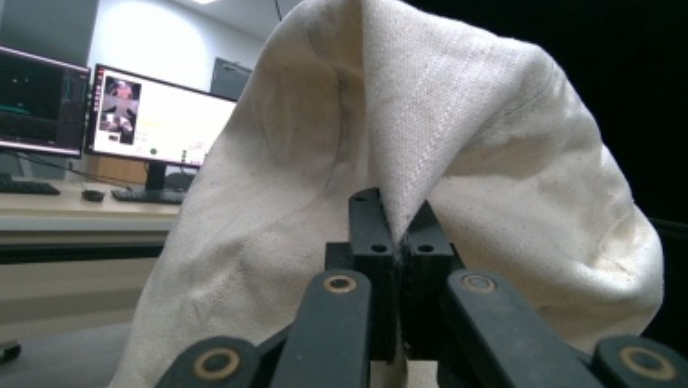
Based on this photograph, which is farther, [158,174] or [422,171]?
[158,174]

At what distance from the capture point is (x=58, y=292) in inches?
49.63

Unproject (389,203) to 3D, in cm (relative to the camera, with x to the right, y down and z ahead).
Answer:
(1.1, 0.2, 9.8)

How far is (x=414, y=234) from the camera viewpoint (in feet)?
0.289

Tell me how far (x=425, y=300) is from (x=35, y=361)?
2088 mm

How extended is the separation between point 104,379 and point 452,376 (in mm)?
1920

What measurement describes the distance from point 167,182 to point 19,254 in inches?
50.33

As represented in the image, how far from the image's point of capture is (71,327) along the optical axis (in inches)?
51.20

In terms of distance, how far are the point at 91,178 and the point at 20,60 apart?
1.958 feet

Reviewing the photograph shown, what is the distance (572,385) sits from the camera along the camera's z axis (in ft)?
0.161

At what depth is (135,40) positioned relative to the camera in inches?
128.98

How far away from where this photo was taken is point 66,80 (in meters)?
1.463

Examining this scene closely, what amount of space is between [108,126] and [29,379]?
3.346 ft

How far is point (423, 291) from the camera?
8.1 centimetres

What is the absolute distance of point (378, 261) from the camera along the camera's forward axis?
0.265 ft

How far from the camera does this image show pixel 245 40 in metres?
4.000

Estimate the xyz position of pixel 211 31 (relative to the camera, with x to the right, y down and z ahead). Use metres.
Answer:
(-1.255, -1.539, 3.736)

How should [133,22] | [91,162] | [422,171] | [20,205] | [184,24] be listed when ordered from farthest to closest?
[184,24]
[133,22]
[91,162]
[20,205]
[422,171]

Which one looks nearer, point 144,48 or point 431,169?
point 431,169

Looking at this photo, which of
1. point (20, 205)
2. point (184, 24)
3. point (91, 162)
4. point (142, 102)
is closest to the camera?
point (20, 205)

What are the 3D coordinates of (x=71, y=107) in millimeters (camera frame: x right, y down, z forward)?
(-1034, -328, 1488)

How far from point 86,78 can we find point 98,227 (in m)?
0.645
